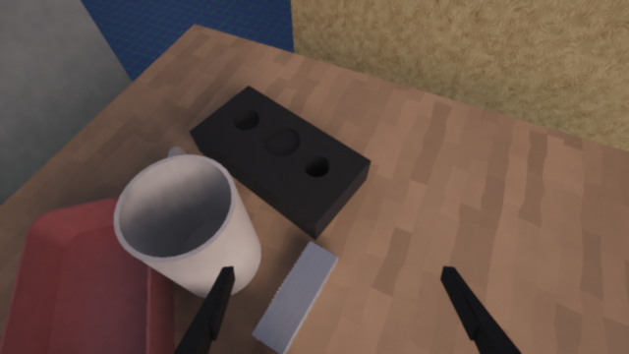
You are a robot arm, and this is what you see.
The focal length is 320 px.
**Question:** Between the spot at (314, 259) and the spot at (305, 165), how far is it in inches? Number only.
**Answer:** 3.6

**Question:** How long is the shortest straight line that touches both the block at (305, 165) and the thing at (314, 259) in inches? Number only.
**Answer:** 0.3

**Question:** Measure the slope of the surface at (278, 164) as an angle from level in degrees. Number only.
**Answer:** 0

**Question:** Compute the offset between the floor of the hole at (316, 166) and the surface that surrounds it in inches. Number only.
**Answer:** 1.4

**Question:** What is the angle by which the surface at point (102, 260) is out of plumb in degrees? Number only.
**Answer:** 90

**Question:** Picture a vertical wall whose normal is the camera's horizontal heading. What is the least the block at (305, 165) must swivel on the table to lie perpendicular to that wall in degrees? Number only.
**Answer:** 51

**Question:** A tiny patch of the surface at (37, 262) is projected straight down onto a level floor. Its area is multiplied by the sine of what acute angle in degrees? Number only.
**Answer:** 0

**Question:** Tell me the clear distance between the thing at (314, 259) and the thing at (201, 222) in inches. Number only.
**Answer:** 1.2

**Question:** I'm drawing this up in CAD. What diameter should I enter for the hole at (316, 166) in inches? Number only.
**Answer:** 1.0

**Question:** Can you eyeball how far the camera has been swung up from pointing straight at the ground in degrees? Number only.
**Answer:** 31

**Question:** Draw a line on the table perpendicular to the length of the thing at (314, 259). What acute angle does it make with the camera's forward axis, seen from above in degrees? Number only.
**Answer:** 59

